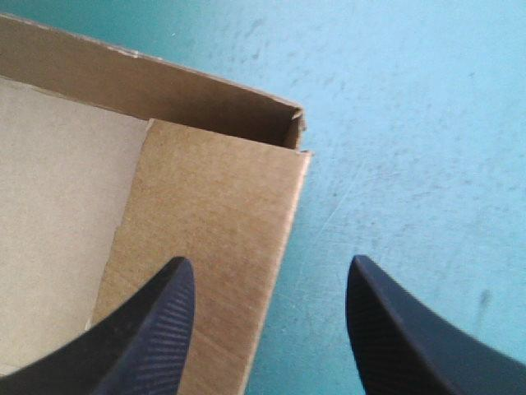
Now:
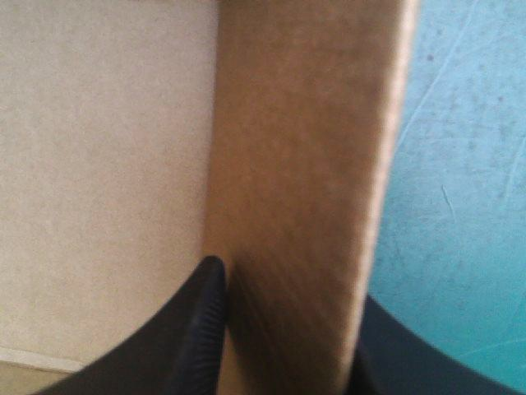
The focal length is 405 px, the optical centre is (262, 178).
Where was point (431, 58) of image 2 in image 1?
[335, 195]
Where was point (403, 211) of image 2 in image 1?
[313, 287]
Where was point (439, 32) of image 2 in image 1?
[340, 181]
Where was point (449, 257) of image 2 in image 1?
[340, 322]
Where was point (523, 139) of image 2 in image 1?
[385, 250]
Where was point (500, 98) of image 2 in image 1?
[373, 223]
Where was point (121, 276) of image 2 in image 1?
hidden
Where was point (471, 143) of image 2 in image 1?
[355, 248]
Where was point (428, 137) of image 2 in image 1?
[331, 241]
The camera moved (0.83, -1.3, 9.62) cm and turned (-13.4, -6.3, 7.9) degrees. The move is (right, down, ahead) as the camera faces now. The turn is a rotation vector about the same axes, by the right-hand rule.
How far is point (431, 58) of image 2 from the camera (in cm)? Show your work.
In image 1: (335, 195)
Lens distortion: small
Corrected for the turn = (335, 195) rotated by (13.4, 6.3, -7.9) degrees = (379, 85)
Disparity in x = 379 − 431 = -52 px
Pixels from centre = 379 − 262 = 117 px
Depth = (focal length × move right − pixels from centre × move ahead) ÷ disparity = (405 × 0.83 − 117 × 9.62) ÷ (-52) = (336.15 − 1125.54) ÷ (-52) = -789.39 ÷ (-52) = 15.2 cm
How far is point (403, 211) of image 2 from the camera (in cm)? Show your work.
In image 1: (313, 287)
Lens distortion: small
Corrected for the turn = (313, 287) rotated by (13.4, 6.3, -7.9) degrees = (365, 180)
Disparity in x = 365 − 403 = -38 px
Pixels from centre = 365 − 262 = 103 px
Depth = (focal length × move right − pixels from centre × move ahead) ÷ disparity = (405 × 0.83 − 103 × 9.62) ÷ (-38) = (336.15 − 990.86) ÷ (-38) = -654.71 ÷ (-38) = 17.2 cm
